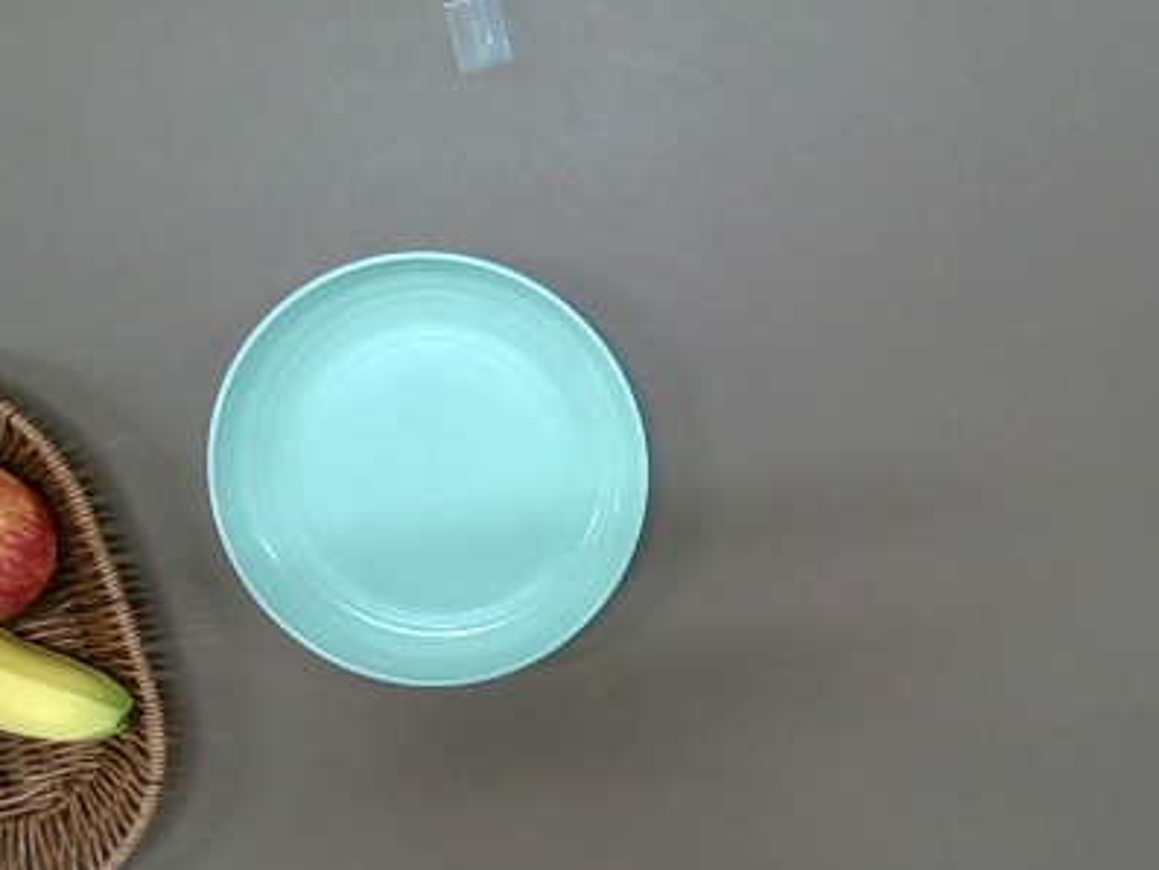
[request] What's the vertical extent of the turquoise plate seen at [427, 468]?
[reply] About 0.020 m
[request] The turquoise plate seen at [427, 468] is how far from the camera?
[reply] About 0.529 m
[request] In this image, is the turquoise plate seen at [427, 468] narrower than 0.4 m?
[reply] Yes
